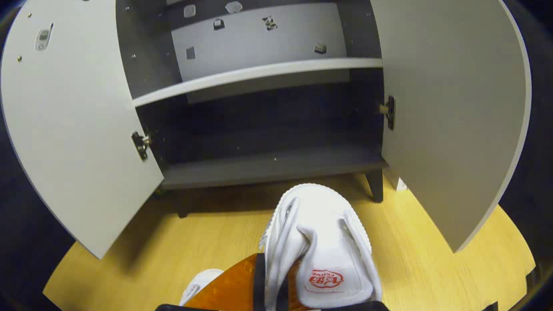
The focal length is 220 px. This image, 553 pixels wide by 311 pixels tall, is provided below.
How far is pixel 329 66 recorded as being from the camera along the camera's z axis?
31.4cm

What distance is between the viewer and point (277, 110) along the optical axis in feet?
2.166

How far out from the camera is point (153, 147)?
0.414 metres

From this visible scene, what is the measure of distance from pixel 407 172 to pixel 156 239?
1.791 ft

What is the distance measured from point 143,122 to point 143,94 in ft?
0.268

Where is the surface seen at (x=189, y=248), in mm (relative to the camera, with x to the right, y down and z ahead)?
(-186, 225, 392)

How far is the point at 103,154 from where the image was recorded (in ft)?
0.857

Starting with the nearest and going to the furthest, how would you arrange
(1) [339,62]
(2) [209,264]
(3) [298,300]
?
(3) [298,300], (1) [339,62], (2) [209,264]

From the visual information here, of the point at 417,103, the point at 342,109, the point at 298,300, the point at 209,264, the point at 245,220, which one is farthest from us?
the point at 342,109

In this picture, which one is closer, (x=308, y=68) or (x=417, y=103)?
(x=417, y=103)

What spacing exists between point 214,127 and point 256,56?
29.9 cm

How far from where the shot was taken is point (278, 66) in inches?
12.53

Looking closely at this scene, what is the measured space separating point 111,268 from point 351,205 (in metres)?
0.600

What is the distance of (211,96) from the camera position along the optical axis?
2.097 feet

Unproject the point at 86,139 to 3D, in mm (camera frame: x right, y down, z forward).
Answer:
(-284, -30, 226)

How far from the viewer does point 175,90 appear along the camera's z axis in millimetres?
340

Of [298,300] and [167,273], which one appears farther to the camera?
[167,273]

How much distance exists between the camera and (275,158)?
0.452 metres

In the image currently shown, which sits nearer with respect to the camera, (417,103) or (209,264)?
(417,103)

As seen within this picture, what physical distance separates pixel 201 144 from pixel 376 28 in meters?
0.542

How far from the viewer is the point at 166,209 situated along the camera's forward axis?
52.5 cm

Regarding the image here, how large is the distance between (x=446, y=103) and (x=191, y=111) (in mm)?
678

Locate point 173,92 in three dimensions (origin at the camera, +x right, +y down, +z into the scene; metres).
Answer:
(-0.185, -0.132, 0.342)
